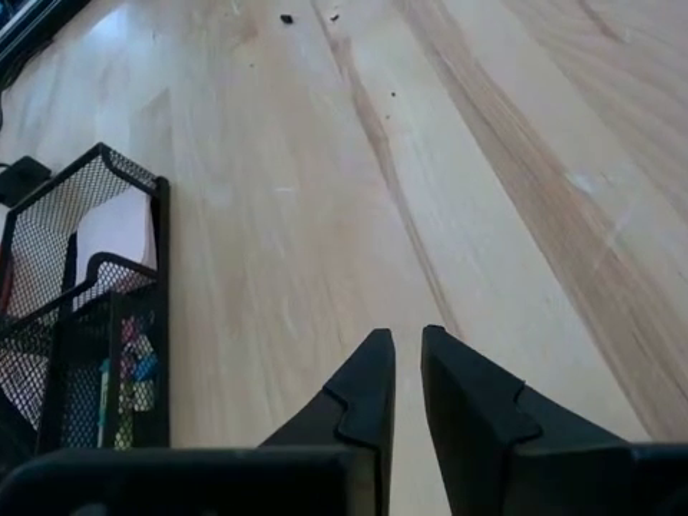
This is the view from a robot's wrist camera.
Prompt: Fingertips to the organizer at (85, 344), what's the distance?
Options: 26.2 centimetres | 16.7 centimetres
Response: 26.2 centimetres

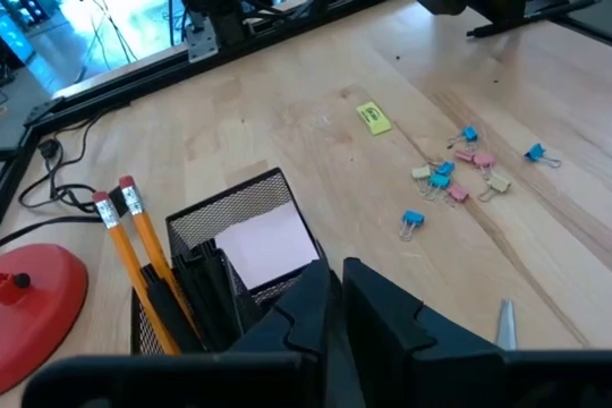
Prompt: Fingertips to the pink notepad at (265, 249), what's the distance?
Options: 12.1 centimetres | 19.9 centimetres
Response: 19.9 centimetres

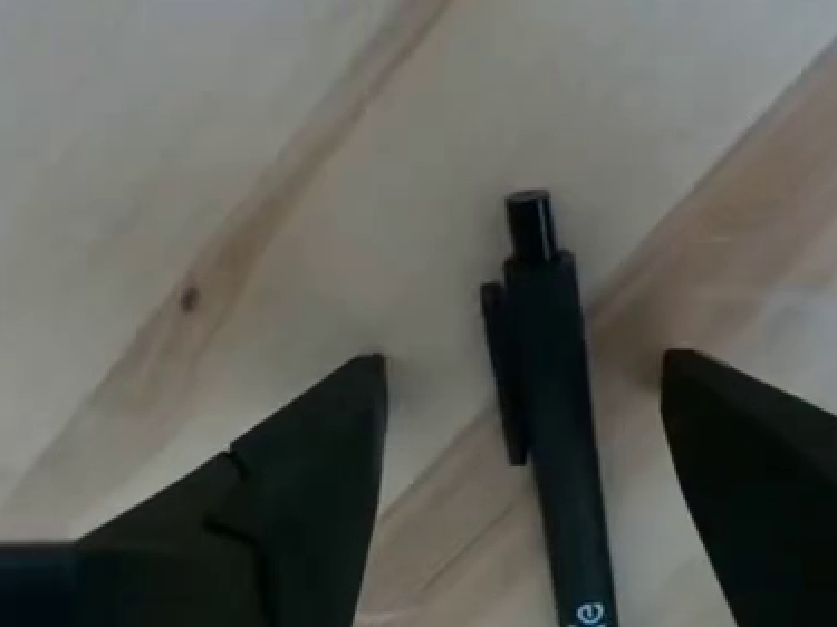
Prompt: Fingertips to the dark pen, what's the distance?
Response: 1.1 centimetres

